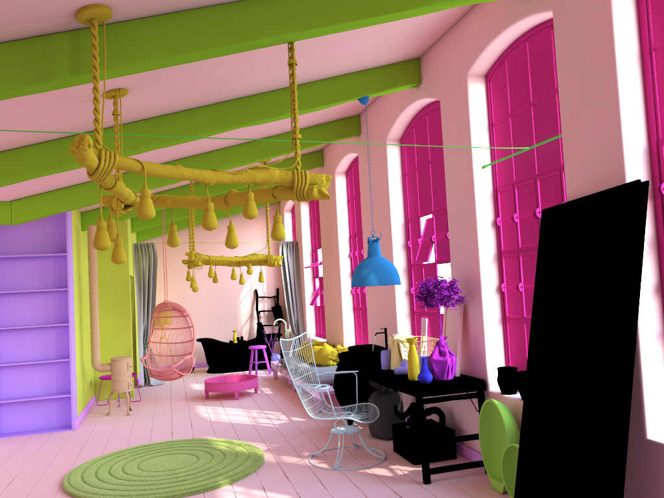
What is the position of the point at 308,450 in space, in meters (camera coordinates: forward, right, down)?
(6.05, -0.25, 2.06)

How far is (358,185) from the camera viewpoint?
898 centimetres

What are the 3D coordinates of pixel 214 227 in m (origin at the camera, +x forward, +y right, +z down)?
(3.54, -0.72, -0.17)

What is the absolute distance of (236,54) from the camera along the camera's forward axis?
4510mm

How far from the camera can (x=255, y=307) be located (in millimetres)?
13805

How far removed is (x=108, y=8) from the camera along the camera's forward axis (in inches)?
126

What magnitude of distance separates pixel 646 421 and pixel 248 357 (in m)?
9.78

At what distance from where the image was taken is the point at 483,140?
17.3 feet

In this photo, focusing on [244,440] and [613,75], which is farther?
[244,440]

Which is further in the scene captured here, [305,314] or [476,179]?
[305,314]

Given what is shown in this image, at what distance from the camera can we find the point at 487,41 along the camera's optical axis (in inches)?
194

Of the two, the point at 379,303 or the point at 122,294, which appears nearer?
the point at 379,303

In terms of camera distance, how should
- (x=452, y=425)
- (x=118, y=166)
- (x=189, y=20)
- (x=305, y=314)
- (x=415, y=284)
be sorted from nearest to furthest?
1. (x=118, y=166)
2. (x=189, y=20)
3. (x=452, y=425)
4. (x=415, y=284)
5. (x=305, y=314)

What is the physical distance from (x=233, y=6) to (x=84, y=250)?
668 cm

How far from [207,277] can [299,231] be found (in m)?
2.88

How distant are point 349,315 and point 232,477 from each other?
4497mm

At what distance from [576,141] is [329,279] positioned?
6.43m

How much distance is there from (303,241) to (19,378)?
5.88 meters

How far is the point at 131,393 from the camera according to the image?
9.87 m

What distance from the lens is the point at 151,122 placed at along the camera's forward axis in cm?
539

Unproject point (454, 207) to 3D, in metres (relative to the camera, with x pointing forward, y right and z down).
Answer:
(5.58, 1.19, -0.47)

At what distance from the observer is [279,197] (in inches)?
153

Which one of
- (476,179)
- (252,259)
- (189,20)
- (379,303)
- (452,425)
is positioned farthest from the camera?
(252,259)
